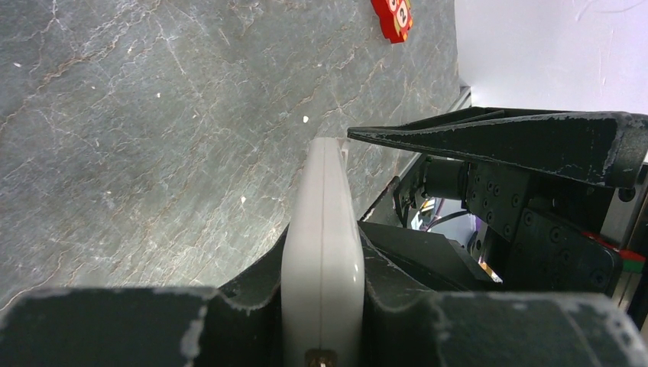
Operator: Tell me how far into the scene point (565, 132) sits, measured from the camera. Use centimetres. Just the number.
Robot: 10.7
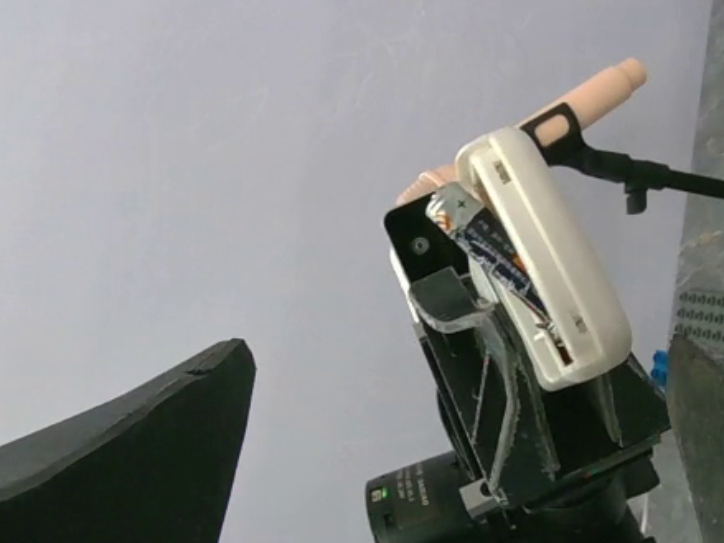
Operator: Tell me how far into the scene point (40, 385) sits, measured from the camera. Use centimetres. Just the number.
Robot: 69.9
